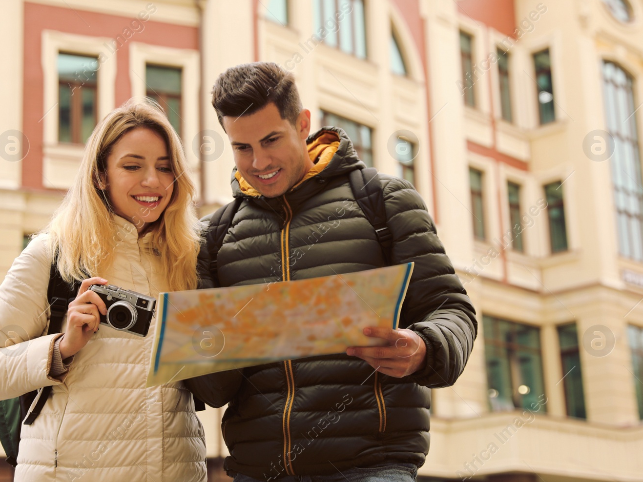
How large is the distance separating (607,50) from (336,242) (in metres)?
21.5

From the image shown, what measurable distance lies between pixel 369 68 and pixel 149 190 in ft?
48.5

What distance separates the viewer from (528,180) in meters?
21.4

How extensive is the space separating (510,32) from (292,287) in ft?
70.4

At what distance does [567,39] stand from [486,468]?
11.7 meters

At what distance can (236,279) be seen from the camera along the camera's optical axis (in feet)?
9.00

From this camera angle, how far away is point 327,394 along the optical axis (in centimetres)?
251

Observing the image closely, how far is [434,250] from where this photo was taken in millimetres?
2624

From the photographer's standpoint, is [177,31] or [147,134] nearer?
[147,134]

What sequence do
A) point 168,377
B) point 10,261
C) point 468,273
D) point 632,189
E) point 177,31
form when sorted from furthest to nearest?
point 632,189
point 468,273
point 177,31
point 10,261
point 168,377

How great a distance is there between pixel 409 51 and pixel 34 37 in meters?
8.49

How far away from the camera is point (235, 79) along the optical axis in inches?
109

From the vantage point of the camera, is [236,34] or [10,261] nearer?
[10,261]

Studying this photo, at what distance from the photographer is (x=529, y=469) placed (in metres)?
15.4

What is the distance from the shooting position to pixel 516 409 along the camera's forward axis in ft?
60.4

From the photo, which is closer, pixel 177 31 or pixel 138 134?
pixel 138 134

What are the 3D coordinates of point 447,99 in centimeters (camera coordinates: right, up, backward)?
(287, 321, -1899)

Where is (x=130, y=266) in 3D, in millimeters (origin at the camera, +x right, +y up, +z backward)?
(-648, -87, -2812)

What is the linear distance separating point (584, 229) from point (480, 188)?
297cm

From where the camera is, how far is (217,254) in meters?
2.89

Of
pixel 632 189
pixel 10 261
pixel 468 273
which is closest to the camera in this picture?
pixel 10 261

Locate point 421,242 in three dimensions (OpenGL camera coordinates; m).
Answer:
(0.31, 0.00, -2.61)

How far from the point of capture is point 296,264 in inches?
105
